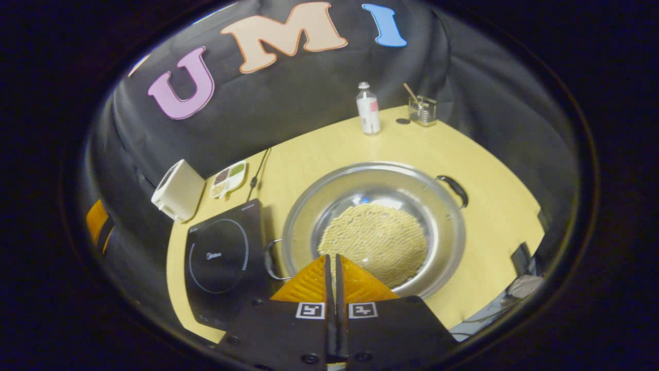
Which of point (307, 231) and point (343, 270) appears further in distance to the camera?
point (307, 231)

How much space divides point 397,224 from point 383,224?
0.087 ft

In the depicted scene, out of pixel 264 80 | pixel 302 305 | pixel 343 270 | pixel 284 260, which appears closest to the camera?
pixel 302 305

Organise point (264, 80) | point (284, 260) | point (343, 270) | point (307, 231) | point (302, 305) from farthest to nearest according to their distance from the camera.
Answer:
point (264, 80) > point (307, 231) > point (284, 260) > point (343, 270) > point (302, 305)

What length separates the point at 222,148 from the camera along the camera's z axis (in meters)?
0.538

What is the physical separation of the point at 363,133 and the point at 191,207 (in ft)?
2.192

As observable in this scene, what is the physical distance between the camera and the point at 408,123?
50.9cm

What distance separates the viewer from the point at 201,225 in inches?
12.62

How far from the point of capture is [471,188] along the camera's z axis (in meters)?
0.278

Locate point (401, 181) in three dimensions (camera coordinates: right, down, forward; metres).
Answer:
(0.132, -0.017, 0.284)

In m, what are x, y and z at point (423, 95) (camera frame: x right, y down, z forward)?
(0.452, -0.516, 0.577)

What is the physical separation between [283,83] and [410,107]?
1.494 feet

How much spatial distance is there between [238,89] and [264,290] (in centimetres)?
62.3

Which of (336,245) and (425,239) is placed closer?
(425,239)

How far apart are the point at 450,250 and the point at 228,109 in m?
0.724

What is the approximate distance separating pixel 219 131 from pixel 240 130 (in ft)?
0.294

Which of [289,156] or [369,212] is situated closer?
[369,212]

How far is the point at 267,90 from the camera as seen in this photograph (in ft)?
1.425

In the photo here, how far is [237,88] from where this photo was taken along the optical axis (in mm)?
385

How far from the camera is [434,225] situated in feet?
0.781

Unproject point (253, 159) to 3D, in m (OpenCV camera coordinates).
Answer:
(-0.299, -0.133, 0.590)

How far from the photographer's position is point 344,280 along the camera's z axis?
0.101 m

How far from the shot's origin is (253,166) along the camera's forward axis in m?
0.554
